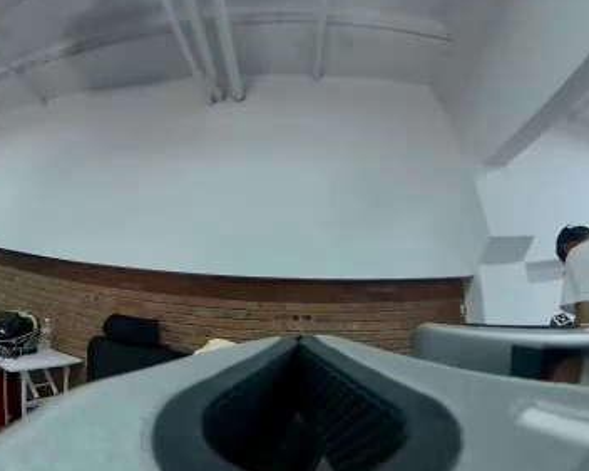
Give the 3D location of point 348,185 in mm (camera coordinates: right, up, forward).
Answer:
(362, 333, 1629)

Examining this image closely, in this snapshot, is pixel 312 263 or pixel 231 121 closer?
pixel 312 263

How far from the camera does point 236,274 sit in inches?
58.20

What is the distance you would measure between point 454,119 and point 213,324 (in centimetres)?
235.7

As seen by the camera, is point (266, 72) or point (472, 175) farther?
point (266, 72)

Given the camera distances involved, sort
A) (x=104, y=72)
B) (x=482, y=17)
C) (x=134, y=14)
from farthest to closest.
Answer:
(x=104, y=72) → (x=134, y=14) → (x=482, y=17)

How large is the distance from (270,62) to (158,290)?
6.416ft

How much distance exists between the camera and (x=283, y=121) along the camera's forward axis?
1782 millimetres

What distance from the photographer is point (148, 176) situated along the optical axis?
1643 millimetres

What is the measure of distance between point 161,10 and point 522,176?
2.984 meters

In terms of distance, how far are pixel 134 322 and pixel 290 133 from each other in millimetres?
1649

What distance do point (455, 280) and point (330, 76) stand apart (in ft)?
6.342

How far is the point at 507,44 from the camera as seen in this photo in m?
1.035

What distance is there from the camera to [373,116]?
181.3cm

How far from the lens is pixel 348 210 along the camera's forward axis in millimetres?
1580

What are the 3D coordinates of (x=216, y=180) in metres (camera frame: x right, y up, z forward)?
(-0.527, 0.370, 1.636)

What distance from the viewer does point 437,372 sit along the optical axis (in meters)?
0.074

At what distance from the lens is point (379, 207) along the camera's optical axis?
5.210 feet

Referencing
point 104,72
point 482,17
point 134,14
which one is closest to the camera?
point 482,17

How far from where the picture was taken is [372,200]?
1.600 metres

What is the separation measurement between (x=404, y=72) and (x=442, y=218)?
1358 mm

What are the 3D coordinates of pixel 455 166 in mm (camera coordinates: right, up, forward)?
(1238, 514, 1689)
